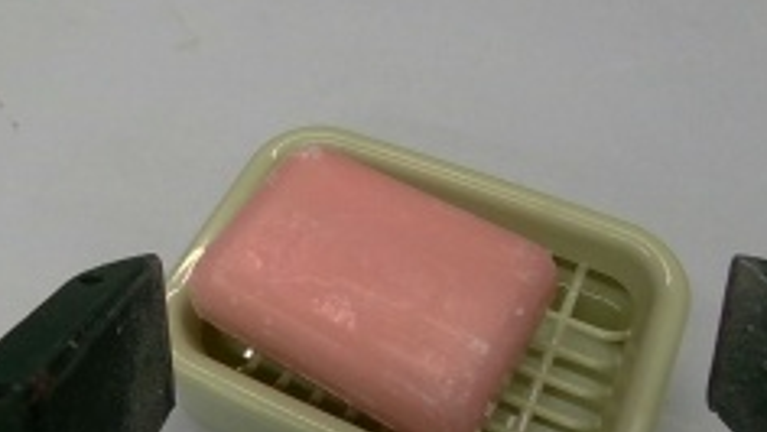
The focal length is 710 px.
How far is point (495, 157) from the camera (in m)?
0.24
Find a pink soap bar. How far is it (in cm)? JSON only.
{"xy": [365, 280], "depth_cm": 16.1}
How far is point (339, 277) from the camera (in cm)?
16.2
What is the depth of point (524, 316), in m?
0.16
